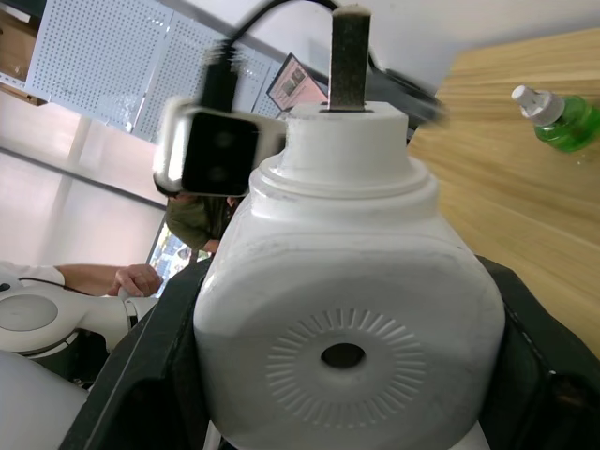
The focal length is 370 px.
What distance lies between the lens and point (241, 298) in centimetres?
6.0

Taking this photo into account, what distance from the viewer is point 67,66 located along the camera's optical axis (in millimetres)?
1173

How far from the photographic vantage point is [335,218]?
0.204ft

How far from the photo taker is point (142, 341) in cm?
6.2

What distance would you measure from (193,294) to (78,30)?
1416 millimetres

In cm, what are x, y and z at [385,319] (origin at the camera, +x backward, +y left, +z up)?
(-6.3, -1.4, -1.6)

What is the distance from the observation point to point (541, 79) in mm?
395

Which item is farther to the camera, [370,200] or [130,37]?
[130,37]

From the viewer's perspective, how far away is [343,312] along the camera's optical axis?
0.062 m

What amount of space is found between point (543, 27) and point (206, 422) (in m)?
0.545

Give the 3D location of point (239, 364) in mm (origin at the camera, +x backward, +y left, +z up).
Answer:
(-66, 12, -25)

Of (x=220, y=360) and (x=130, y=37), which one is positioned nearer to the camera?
(x=220, y=360)

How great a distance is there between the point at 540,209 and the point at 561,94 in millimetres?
129

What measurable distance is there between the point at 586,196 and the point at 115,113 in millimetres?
1374

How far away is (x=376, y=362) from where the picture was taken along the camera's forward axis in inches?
2.64

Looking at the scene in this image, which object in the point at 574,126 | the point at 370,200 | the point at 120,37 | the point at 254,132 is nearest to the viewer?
the point at 370,200

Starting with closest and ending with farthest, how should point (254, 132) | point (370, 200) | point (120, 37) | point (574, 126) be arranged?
point (370, 200) → point (254, 132) → point (574, 126) → point (120, 37)

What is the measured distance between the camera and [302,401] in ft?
0.232

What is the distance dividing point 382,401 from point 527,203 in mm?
346

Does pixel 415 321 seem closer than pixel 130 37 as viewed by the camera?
Yes

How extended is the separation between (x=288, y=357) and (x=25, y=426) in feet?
0.700

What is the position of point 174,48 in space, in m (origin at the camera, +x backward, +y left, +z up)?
(-1.198, 0.428, 0.597)

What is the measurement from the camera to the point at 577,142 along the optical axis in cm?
32.3
